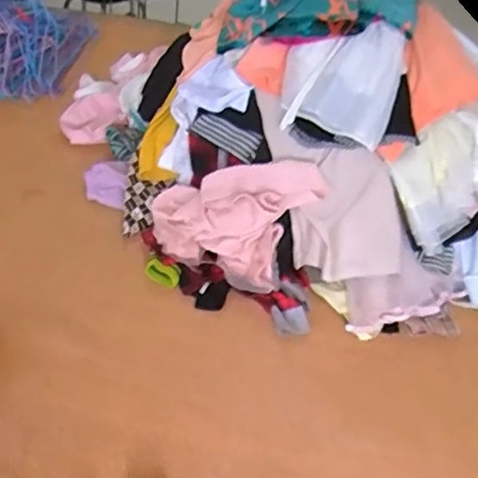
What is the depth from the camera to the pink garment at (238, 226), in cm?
112.1
